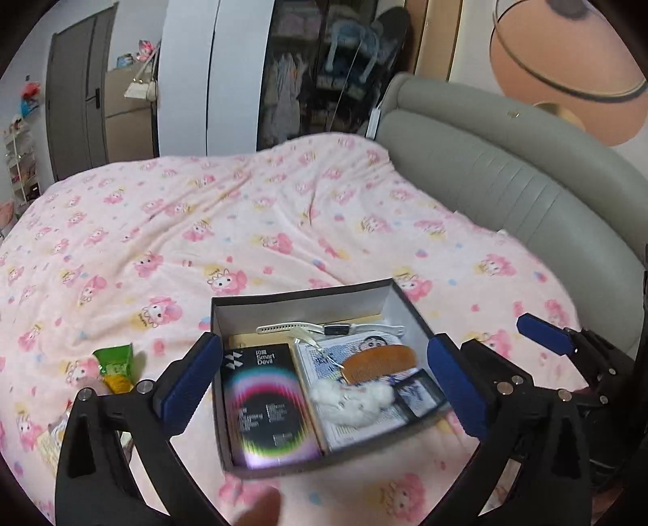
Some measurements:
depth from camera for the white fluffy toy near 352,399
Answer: about 263 millimeters
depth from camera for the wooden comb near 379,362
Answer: about 341 millimeters
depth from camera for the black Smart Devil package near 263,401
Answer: about 272 millimeters
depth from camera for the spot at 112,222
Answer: about 539 millimeters
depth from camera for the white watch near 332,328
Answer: about 389 millimeters
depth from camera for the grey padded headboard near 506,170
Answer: about 588 millimeters
